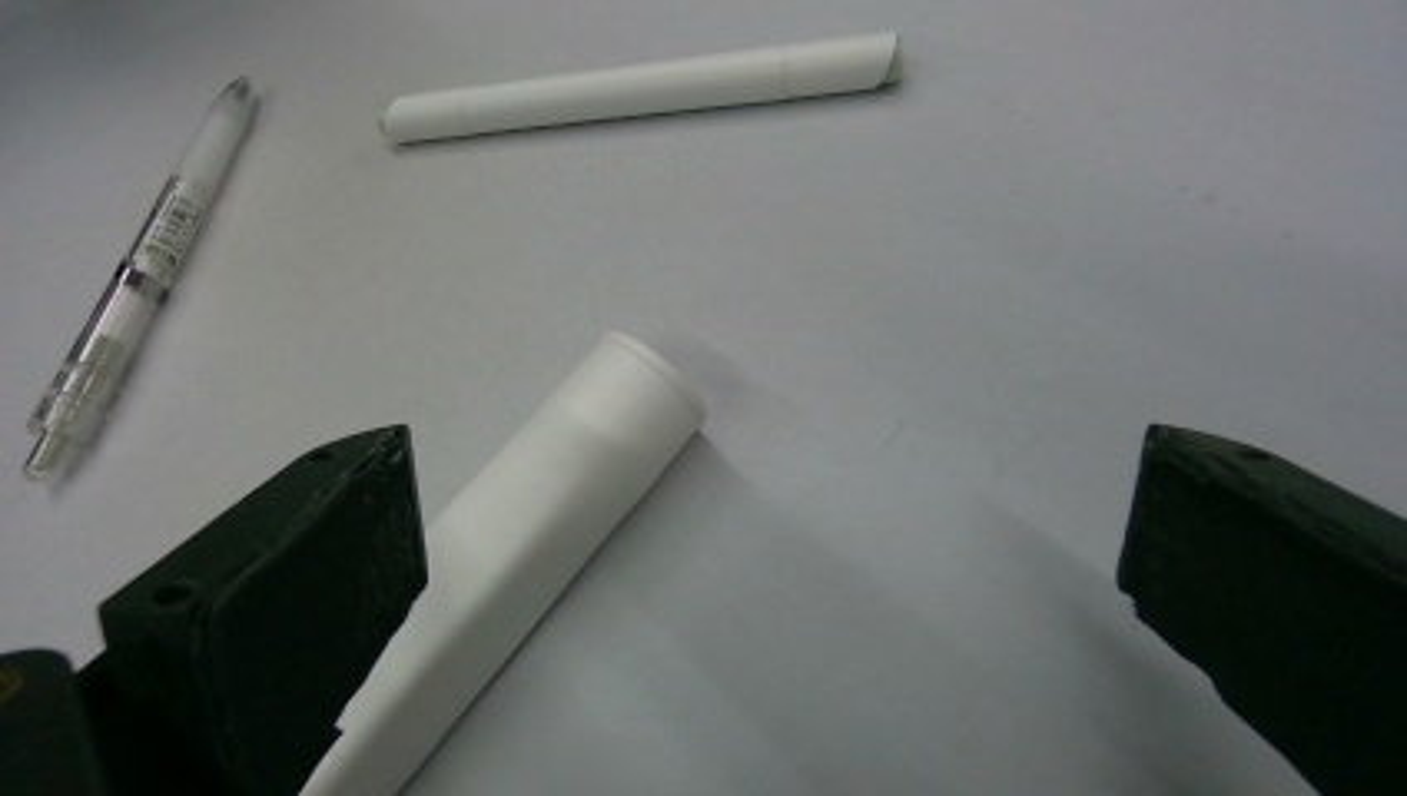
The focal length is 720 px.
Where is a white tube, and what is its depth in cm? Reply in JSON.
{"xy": [841, 64], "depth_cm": 17.4}
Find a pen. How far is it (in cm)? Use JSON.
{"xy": [71, 409], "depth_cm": 17.5}
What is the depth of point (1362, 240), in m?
0.131
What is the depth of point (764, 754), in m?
0.107
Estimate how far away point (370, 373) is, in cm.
16.6
